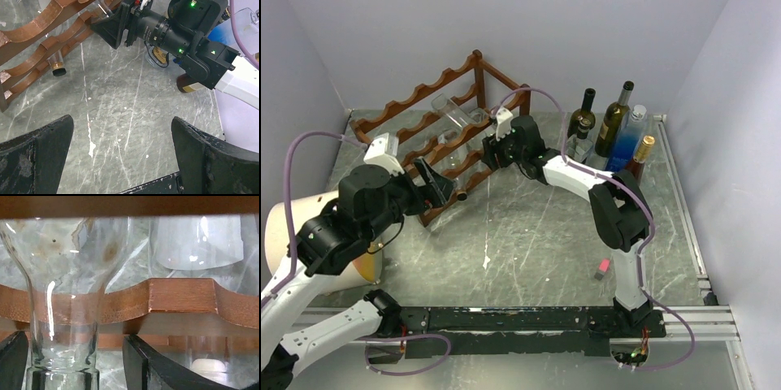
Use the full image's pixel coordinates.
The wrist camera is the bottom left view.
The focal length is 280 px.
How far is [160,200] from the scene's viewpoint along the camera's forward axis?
0.063 metres

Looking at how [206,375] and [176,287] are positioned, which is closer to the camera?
[176,287]

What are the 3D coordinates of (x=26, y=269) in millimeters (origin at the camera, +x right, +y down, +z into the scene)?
(-42, -10, 109)

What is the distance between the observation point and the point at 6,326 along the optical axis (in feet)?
0.432

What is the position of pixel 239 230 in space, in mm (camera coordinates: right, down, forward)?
(89, -52, 249)

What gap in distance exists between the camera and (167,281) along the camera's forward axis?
0.123m

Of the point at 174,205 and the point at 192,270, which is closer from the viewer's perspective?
the point at 174,205

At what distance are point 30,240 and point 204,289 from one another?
2.89 inches

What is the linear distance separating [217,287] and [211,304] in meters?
0.011

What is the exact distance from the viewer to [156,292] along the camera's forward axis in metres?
0.119

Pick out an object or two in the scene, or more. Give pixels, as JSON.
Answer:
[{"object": "clear glass wine bottle", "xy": [62, 312]}]

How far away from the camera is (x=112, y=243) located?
0.375 feet

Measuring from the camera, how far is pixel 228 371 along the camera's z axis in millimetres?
200

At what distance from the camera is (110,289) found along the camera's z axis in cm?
27.0

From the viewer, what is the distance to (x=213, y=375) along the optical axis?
0.639 feet

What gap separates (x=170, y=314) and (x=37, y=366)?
5.8 centimetres

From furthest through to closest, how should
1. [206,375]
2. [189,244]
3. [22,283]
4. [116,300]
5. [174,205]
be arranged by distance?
[22,283], [189,244], [206,375], [116,300], [174,205]

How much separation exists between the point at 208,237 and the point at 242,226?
0.123 feet
